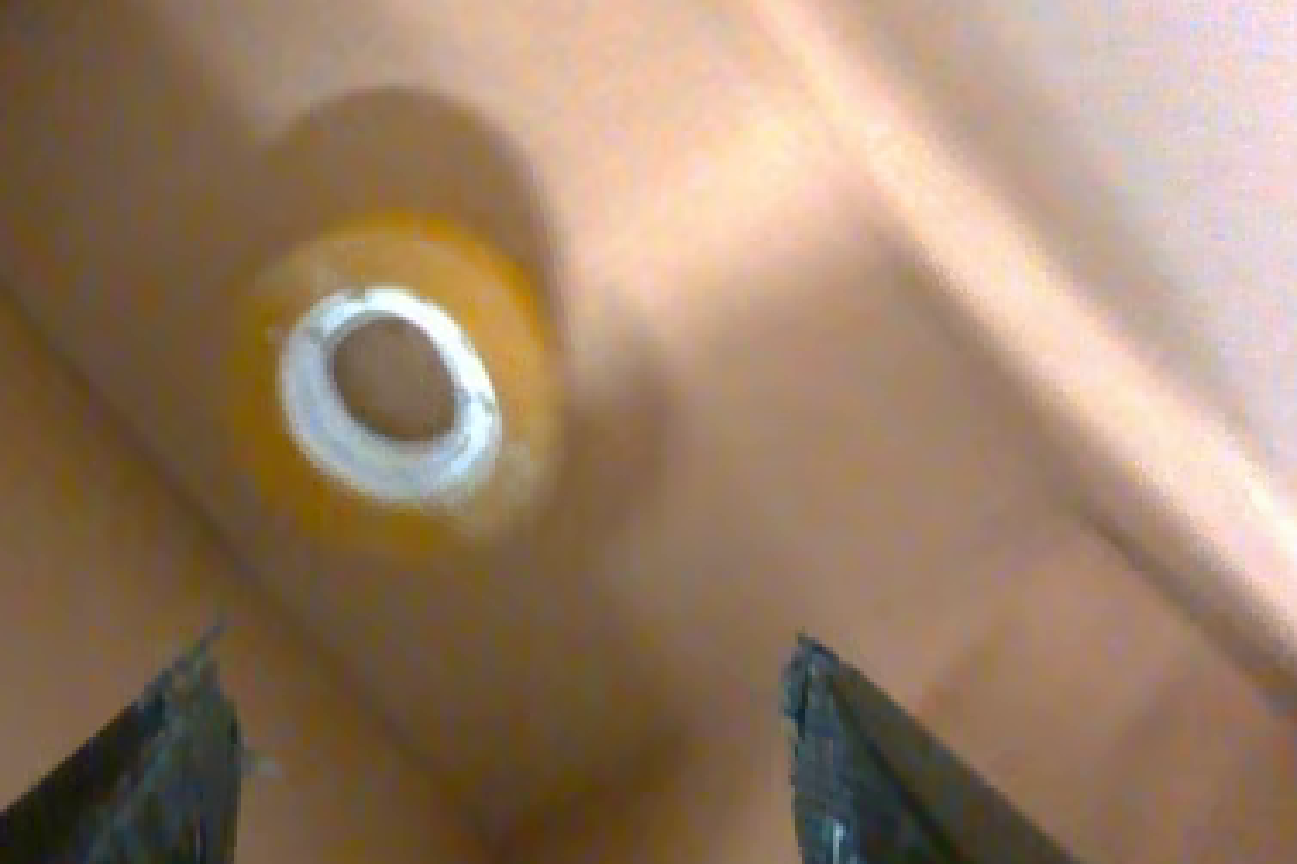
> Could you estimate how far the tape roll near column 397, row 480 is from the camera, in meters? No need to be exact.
0.20
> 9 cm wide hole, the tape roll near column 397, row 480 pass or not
yep
